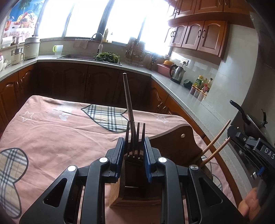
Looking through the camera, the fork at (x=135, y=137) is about 12.5 cm away.
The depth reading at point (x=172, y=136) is 12.4 cm.
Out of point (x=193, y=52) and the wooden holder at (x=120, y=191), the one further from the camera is point (x=193, y=52).
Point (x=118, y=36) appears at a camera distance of 142.9 cm.
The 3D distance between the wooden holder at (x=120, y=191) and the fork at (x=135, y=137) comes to 6.5 cm.
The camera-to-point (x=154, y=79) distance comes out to 107.0 cm.
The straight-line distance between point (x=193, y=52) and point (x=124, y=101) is 109.5 cm.
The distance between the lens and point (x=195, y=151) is 14.3 cm.
